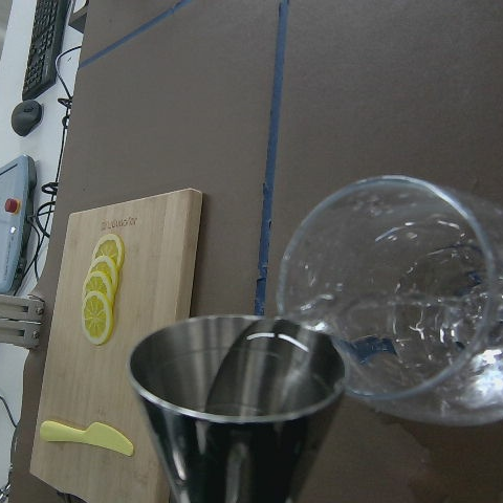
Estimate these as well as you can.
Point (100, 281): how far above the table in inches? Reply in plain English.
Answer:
Relative to the table, the height of point (100, 281) is 1.1 inches.
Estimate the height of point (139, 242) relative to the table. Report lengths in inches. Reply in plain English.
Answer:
Measured up from the table, point (139, 242) is at 0.7 inches.
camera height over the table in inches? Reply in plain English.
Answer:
The lens's height over the table is 12.7 inches.
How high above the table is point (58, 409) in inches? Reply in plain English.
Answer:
Measured up from the table, point (58, 409) is at 0.7 inches.
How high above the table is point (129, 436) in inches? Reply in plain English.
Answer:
Relative to the table, the height of point (129, 436) is 0.7 inches.
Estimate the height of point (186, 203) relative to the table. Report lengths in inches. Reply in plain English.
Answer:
Measured up from the table, point (186, 203) is at 0.6 inches.
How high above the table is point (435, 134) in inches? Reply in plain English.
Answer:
Point (435, 134) is 0.0 inches above the table.
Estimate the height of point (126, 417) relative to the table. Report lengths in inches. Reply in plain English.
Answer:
Relative to the table, the height of point (126, 417) is 0.7 inches.
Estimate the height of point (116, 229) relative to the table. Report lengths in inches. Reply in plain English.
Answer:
Relative to the table, the height of point (116, 229) is 0.7 inches.
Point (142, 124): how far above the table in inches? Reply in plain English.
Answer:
Measured up from the table, point (142, 124) is at 0.0 inches.
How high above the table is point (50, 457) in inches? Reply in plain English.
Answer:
Relative to the table, the height of point (50, 457) is 0.7 inches.
